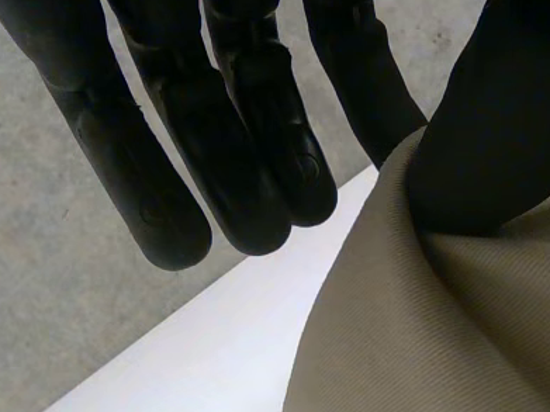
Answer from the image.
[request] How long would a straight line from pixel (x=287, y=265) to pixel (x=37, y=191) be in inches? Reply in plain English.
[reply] Approximately 10.2 inches.
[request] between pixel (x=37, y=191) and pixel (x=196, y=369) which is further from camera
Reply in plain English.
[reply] Pixel (x=37, y=191) is farther.
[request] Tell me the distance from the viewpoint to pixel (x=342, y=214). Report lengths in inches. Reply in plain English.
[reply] 22.8 inches or so.
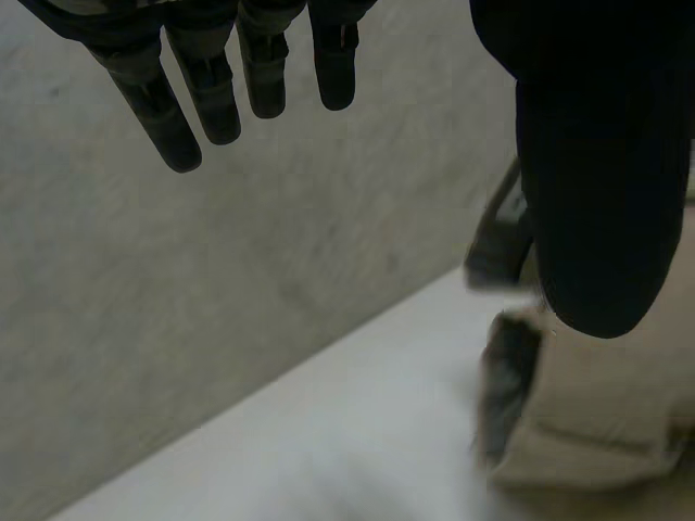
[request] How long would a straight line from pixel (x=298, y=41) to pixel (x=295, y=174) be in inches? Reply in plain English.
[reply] Approximately 8.5 inches.
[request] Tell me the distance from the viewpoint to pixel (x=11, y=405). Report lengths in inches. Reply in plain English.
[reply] 20.7 inches or so.
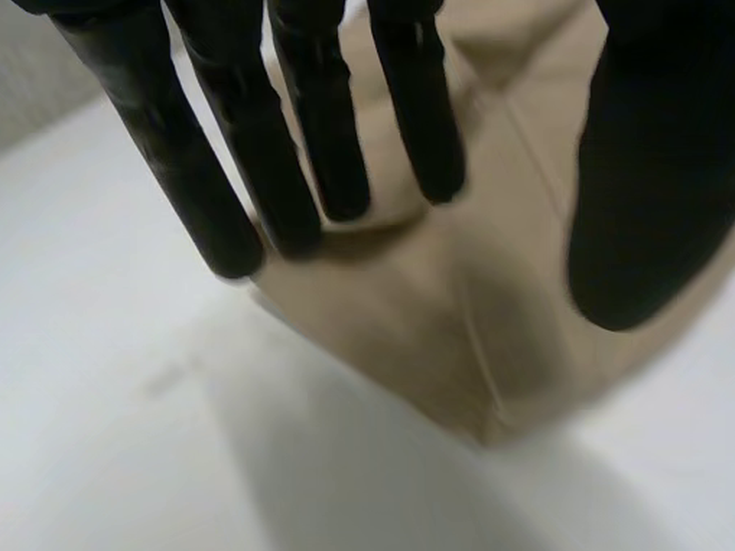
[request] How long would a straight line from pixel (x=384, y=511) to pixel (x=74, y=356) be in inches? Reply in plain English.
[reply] Approximately 8.1 inches.
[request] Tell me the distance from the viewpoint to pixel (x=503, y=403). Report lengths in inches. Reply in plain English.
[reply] 7.1 inches or so.
